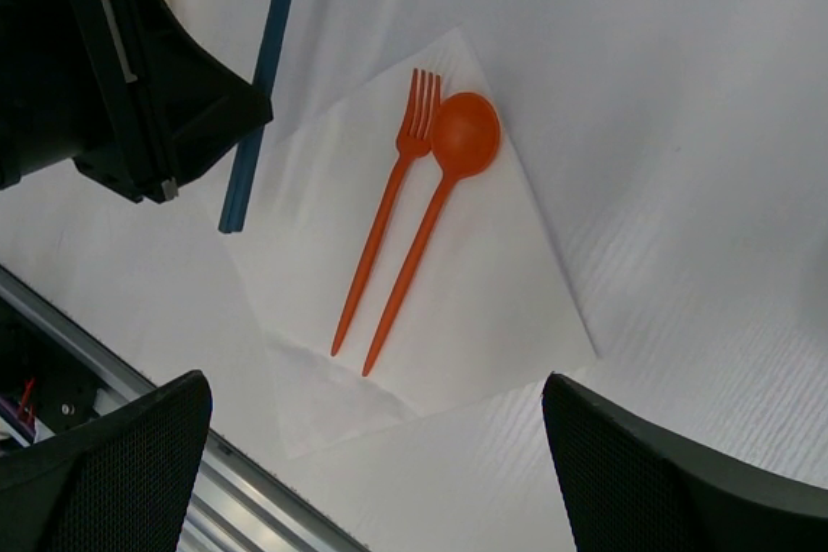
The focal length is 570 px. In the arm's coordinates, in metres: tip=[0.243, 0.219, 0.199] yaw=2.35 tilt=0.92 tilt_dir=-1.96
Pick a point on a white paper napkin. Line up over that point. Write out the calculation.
White paper napkin: pixel (488, 319)
Where the gripper would land: (527, 337)
Error right in the picture ≈ -0.022 m
Error up in the picture ≈ 0.009 m
Picture right, in the arm's axes = (cos(yaw), sin(yaw)) = (cos(2.35), sin(2.35)) = (-0.703, 0.711)
Picture up, in the arm's axes = (-sin(yaw), cos(yaw)) = (-0.711, -0.703)
Move = error right × picture right + error up × picture up = -0.022 × (-0.703, 0.711) + 0.009 × (-0.711, -0.703) = (0.009, -0.022) m
Goal = tip + move = (0.243, 0.219) + (0.009, -0.022) = (0.252, 0.197) m
Length of the move = √(0.009² + (-0.022)²) = 0.024 m
Lined up before the move (within 0.02 m)? 0.024 ≥ 0.02, so no
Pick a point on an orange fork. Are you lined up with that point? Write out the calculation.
Orange fork: pixel (414, 144)
Where the gripper would land: (527, 337)
Error right in the picture ≈ -0.065 m
Error up in the picture ≈ 0.111 m
Picture right, in the arm's axes = (cos(yaw), sin(yaw)) = (cos(2.35), sin(2.35)) = (-0.703, 0.711)
Picture up, in the arm's axes = (-sin(yaw), cos(yaw)) = (-0.711, -0.703)
Move = error right × picture right + error up × picture up = -0.065 × (-0.703, 0.711) + 0.111 × (-0.711, -0.703) = (-0.033, -0.124) m
Goal = tip + move = (0.243, 0.219) + (-0.033, -0.124) = (0.210, 0.095) m
Length of the move = √((-0.033)² + (-0.124)²) = 0.128 m
Lined up (within 0.02 m)? 0.128 ≥ 0.02, so no
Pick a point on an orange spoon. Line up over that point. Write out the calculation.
Orange spoon: pixel (465, 129)
Where the gripper would land: (527, 337)
Error right in the picture ≈ -0.031 m
Error up in the picture ≈ 0.112 m
Picture right, in the arm's axes = (cos(yaw), sin(yaw)) = (cos(2.35), sin(2.35)) = (-0.703, 0.711)
Picture up, in the arm's axes = (-sin(yaw), cos(yaw)) = (-0.711, -0.703)
Move = error right × picture right + error up × picture up = -0.031 × (-0.703, 0.711) + 0.112 × (-0.711, -0.703) = (-0.058, -0.101) m
Goal = tip + move = (0.243, 0.219) + (-0.058, -0.101) = (0.185, 0.118) m
Length of the move = √((-0.058)² + (-0.101)²) = 0.116 m
Lined up before the move (within 0.02 m)? 0.116 ≥ 0.02, so no
